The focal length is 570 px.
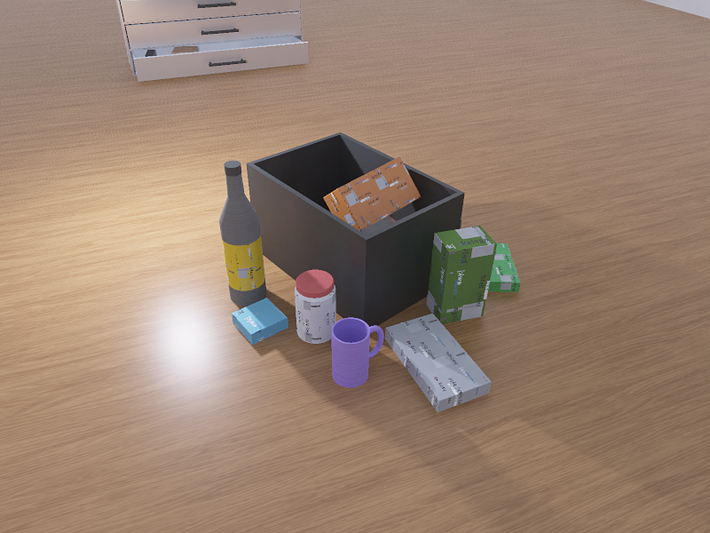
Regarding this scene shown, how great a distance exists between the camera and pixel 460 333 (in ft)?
3.669

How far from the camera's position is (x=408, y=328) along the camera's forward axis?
1.084 metres

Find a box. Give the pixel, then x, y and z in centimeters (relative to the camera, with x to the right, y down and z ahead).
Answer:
(259, 321), at (-18.3, 10.5, 109.8)

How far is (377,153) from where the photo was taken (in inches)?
49.62

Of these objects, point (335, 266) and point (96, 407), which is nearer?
point (96, 407)

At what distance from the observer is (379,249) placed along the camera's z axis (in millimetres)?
1020

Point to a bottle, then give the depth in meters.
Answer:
(241, 242), 1.083 meters

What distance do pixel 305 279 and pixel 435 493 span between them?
0.424 meters

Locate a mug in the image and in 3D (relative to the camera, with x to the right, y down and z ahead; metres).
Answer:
(352, 354), at (-0.004, 0.147, 0.955)

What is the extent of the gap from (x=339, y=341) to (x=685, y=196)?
46.10 inches

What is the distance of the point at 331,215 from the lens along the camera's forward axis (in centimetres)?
104.6

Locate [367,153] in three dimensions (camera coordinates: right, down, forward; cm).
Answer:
(2.9, -25.4, 128.6)

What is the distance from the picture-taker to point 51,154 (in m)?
1.732

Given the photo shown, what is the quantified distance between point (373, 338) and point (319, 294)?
0.524 feet

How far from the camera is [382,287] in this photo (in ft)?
3.553

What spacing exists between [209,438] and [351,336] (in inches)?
11.37

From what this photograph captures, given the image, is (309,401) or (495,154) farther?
(495,154)

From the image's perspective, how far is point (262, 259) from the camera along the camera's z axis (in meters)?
1.146

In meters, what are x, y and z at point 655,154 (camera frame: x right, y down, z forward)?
(0.942, -0.352, 1.793)

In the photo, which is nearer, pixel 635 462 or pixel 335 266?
pixel 635 462
